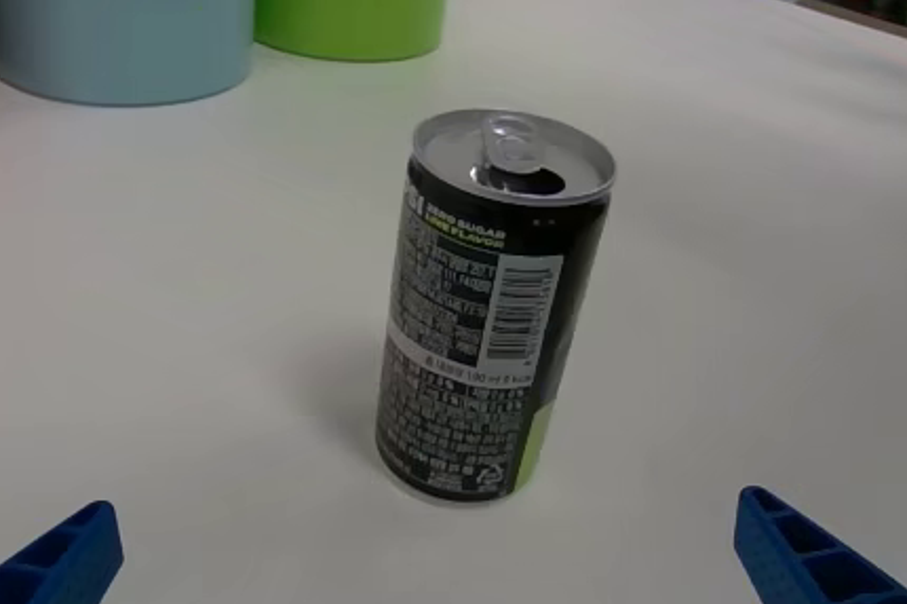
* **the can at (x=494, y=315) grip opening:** 5 centimetres.
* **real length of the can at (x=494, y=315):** 11 centimetres.
